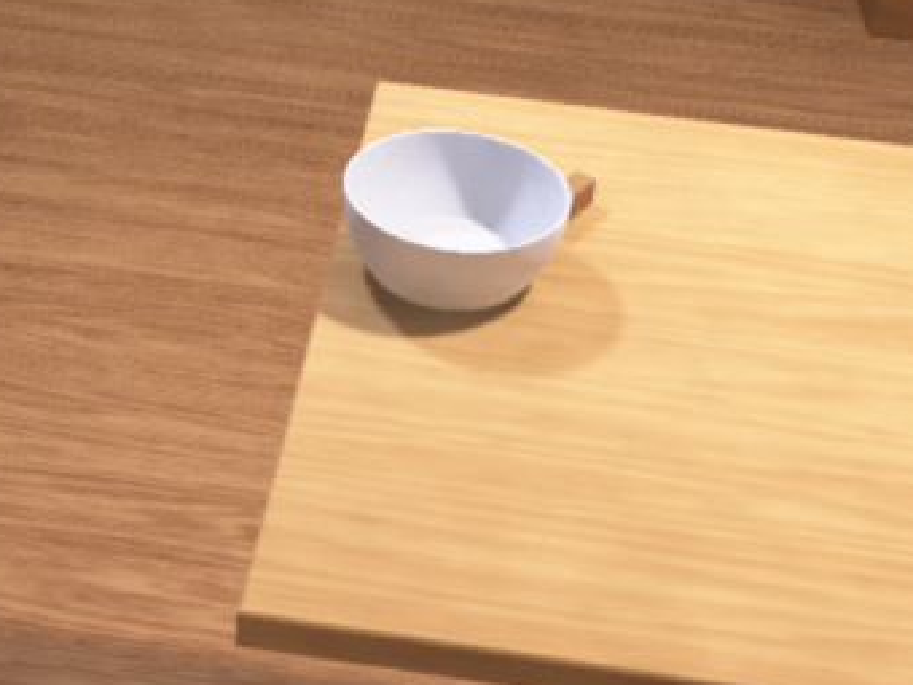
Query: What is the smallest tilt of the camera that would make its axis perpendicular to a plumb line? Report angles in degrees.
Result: 37°
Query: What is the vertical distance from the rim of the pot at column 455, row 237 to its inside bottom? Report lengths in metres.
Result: 0.065 meters
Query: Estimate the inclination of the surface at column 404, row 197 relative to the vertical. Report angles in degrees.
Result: 27°
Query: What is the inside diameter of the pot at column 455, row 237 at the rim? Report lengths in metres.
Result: 0.160 meters
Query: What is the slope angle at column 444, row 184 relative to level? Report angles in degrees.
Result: 68°
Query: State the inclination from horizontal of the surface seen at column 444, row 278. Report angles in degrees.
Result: 77°
